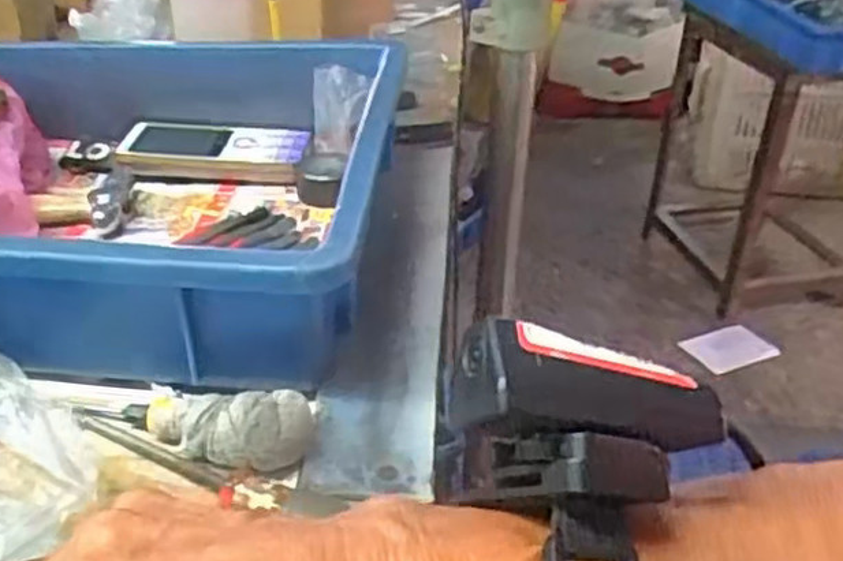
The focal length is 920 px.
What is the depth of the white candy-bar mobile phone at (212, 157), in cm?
59.8
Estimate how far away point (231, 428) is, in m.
0.355
